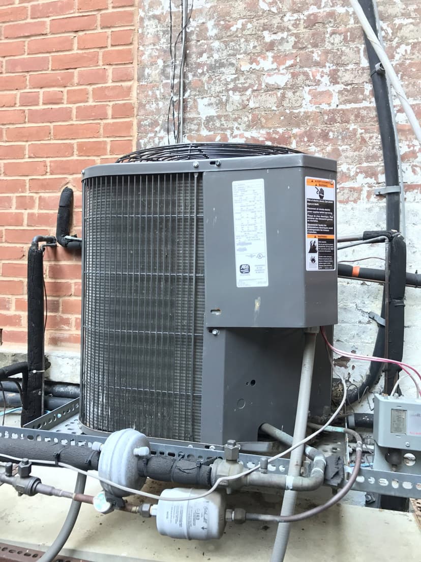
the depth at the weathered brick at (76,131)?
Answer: Around 2.39 metres.
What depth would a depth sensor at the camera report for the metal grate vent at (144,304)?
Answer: The metal grate vent at (144,304) sits about 1.60 metres away.
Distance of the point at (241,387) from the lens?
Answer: The depth is 1.54 metres.
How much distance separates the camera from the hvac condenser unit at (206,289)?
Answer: That's 1.54 metres.
